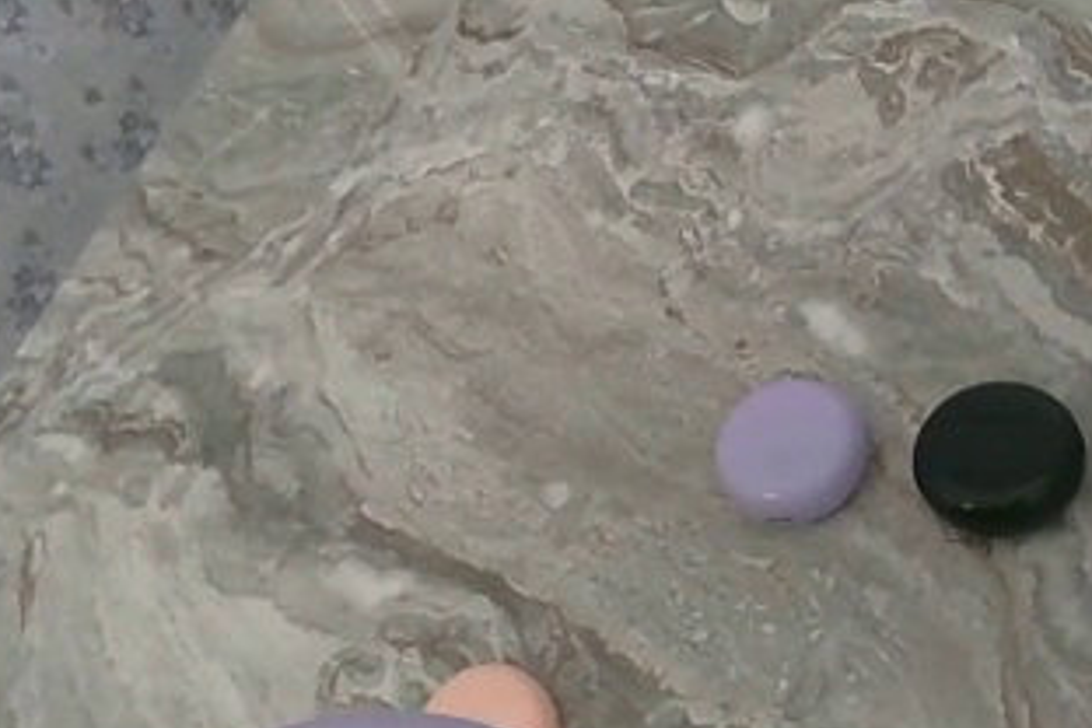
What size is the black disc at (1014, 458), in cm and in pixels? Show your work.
Actual size ≈ 4.7 cm
Edges: (915, 458), (1083, 458)
Apparent size = 1083 − 915 = 168 px
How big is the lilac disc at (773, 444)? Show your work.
Actual size ≈ 4.8 cm
Edges: (721, 427), (861, 474)
Apparent size = √((861 − 721)² + (474 − 427)²) = 148 px
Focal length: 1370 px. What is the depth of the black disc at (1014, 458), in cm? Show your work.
Depth = focal length × actual size / apparent size = 1370 × 4.7 / 168 = 38.3 cm
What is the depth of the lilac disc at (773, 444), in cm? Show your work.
Depth = focal length × actual size / apparent size = 1370 × 4.8 / 148 = 44.4 cm
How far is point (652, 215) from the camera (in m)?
0.549
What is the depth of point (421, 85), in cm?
67.4
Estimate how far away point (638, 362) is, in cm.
51.0
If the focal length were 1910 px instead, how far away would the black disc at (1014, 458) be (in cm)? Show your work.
Depth = focal length × actual size / apparent size = 1910 × 4.7 / 168 = 53.4 cm
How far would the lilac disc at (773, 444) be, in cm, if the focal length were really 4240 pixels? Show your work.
Depth = focal length × actual size / apparent size = 4240 × 4.8 / 148 = 137.5 cm
